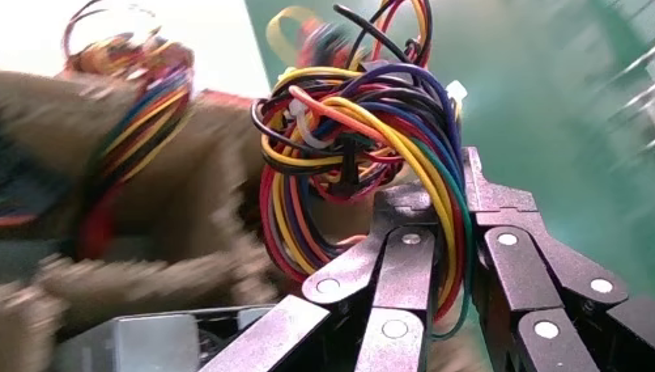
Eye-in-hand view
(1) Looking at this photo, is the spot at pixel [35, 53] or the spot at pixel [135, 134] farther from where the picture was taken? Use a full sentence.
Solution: Comparing the spot at pixel [35, 53] with the spot at pixel [135, 134], the object at greater depth is the spot at pixel [35, 53].
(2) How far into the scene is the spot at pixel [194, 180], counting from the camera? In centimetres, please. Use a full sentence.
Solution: The spot at pixel [194, 180] is at a depth of 33.0 centimeters.
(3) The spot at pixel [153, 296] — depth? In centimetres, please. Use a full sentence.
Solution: Measured from the camera, the spot at pixel [153, 296] is 27.0 centimeters away.
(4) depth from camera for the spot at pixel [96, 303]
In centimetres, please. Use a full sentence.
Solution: Measured from the camera, the spot at pixel [96, 303] is 25.9 centimeters away.
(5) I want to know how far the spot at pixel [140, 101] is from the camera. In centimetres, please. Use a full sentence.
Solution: Along the camera's viewing axis, the spot at pixel [140, 101] is 28.2 centimeters out.
